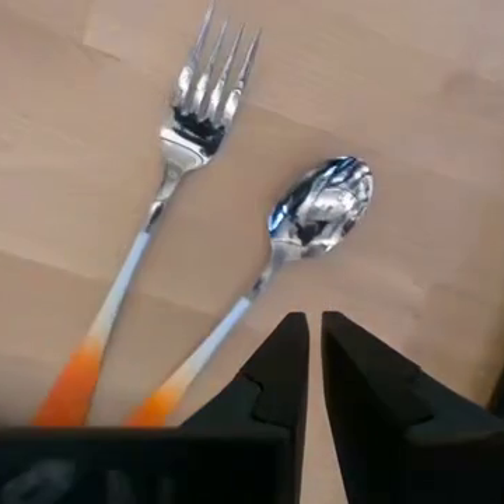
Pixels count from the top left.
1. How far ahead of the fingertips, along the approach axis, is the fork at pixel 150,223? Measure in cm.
9.9 cm more.
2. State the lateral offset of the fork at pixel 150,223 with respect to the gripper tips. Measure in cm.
Roughly 6.6 cm to the left for the fork at pixel 150,223.
